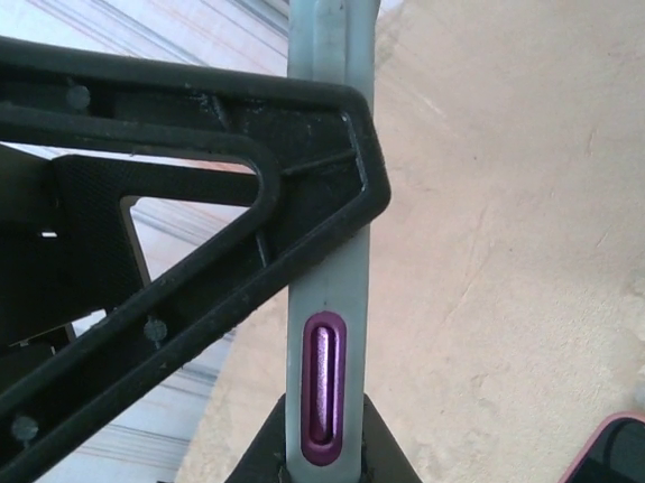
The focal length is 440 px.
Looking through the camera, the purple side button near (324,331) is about 7 centimeters away.
